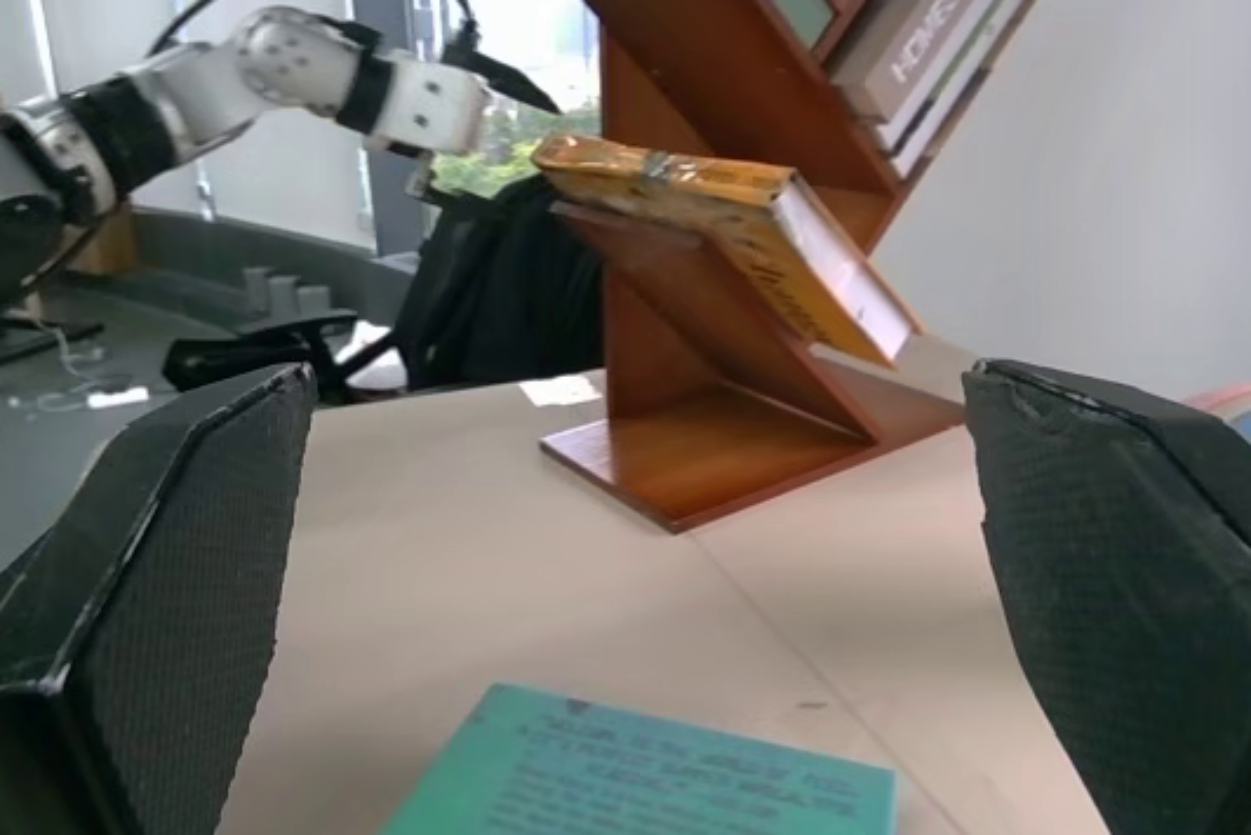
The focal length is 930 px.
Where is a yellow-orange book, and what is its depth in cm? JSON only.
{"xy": [760, 215], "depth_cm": 40.5}
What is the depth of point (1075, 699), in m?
0.078
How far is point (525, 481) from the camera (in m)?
0.633
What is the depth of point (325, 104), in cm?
51.0
